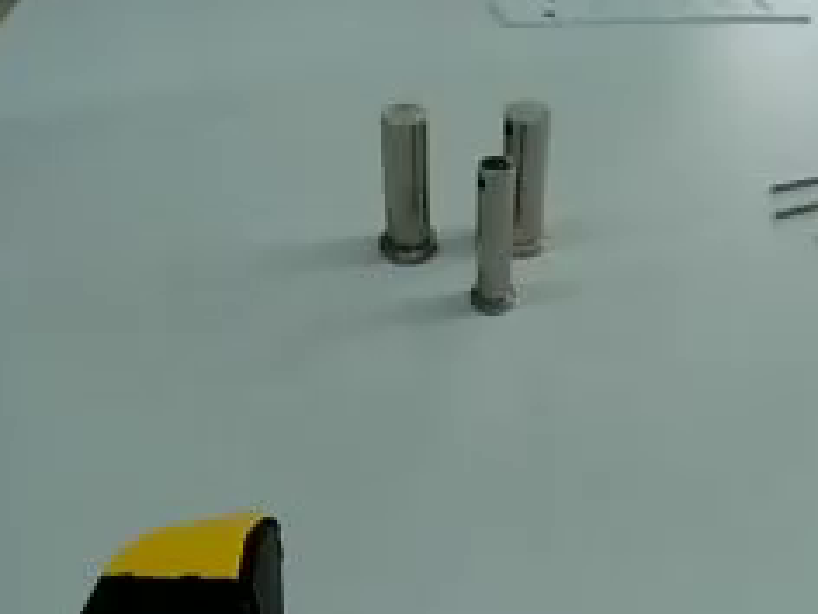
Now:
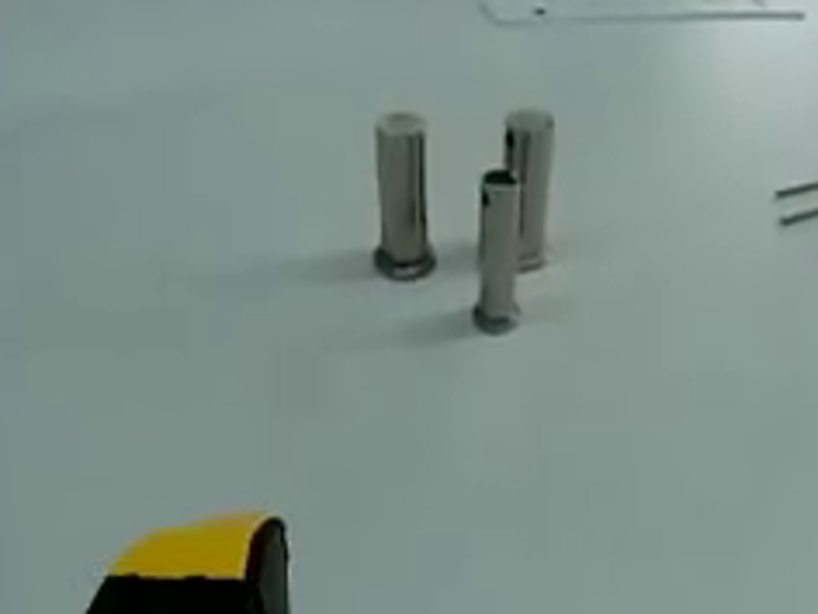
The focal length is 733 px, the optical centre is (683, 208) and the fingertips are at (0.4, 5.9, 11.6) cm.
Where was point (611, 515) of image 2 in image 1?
[599, 495]
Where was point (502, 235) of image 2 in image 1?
[497, 219]
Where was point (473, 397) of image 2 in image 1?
[471, 382]
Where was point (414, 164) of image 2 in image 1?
[417, 153]
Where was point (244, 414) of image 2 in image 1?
[245, 392]
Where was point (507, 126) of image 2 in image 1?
[506, 117]
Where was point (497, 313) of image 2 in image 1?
[493, 295]
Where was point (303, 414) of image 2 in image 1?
[302, 392]
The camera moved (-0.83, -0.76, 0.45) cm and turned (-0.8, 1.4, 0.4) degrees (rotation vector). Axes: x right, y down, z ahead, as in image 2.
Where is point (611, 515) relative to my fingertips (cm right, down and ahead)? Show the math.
Match in image 1: (599, 495)
Lens distortion: too large to triangulate
Estimated depth ≈ 21.2 cm
Right of the camera ≈ -2.2 cm
Down from the camera ≈ 9.5 cm
From the fingertips = (right, down, depth) − fingertips = (-2.2, 9.5, 21.2) − (0.4, 5.9, 11.6) = (-2.6, 3.6, 9.6) cm
Between the fingers? no
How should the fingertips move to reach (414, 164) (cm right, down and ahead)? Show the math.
Match in image 1: (417, 153)
Lens distortion: small
Without the rotation = (417, 153) rotated by (0.8, -1.4, -0.4) degrees = (396, 144)
Disparity in y = 144 − 164 = -20 px
Pixels from centre = 144 − 208 = -64 px
Depth = (focal length × move down − pixels from centre × move ahead) ÷ disparity = (733 × (-0.76) − (-64) × 0.45) ÷ (-20) = (-557.08 − (-28.8)) ÷ (-20) = -528.28 ÷ (-20) = 26.4 cm
Right of the camera ≈ -10.2 cm
Down from the camera ≈ -1.6 cm
From the fingertips = (right, down, depth) − fingertips = (-10.2, -1.6, 26.4) − (0.4, 5.9, 11.6) = (-10.6, -7.5, 14.8) cm
Between the fingers? no
